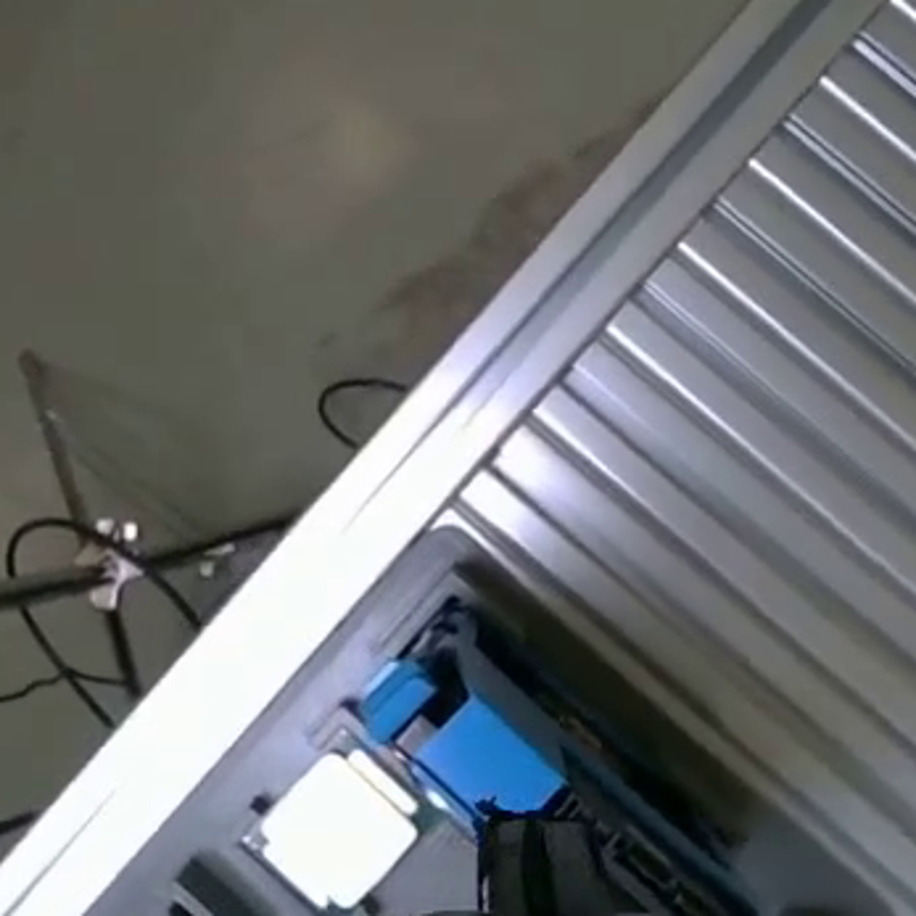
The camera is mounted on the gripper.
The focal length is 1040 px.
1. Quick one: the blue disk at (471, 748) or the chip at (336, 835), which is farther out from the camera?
The chip.
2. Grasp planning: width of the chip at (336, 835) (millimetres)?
49 millimetres.
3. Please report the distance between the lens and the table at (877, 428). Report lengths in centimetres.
36.9 centimetres.
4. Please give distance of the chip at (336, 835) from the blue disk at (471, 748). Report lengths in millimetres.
159 millimetres.
